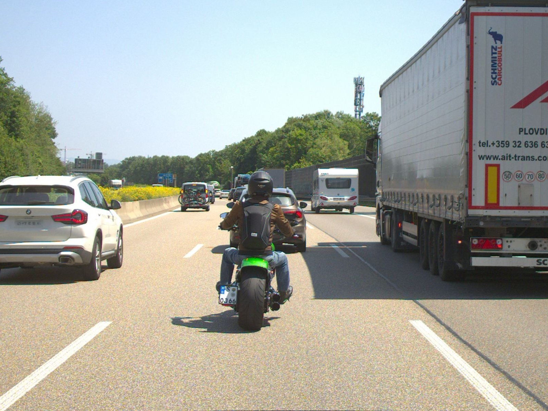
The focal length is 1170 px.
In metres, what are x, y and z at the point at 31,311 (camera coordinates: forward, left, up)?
(14.12, 2.91, -1.27)

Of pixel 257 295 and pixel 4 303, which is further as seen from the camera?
pixel 4 303

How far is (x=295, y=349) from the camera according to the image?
10847mm

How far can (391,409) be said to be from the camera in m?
7.92

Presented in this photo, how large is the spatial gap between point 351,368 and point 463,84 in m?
8.30

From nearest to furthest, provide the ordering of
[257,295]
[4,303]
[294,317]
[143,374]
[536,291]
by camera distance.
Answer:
[143,374] → [257,295] → [294,317] → [4,303] → [536,291]

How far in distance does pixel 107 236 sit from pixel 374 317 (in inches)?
257

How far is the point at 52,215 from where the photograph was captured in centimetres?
1702

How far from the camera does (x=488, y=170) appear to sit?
15514 millimetres

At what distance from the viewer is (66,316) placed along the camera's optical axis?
13600mm

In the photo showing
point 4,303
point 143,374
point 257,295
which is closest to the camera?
point 143,374

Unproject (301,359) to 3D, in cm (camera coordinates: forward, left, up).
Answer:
(1021, -24, -133)

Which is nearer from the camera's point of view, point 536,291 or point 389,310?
point 389,310

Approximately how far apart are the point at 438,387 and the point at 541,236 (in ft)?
34.5

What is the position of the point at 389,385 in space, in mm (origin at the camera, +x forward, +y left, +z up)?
(8917, -878, -1359)

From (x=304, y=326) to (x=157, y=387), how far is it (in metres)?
3.97

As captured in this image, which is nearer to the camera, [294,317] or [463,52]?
[294,317]

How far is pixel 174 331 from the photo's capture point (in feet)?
40.0

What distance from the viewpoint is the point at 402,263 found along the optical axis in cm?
2273

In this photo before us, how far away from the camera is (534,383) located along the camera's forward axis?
9049 mm

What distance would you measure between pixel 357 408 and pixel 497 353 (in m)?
3.12

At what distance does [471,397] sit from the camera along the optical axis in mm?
8488

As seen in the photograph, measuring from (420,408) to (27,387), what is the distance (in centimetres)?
293
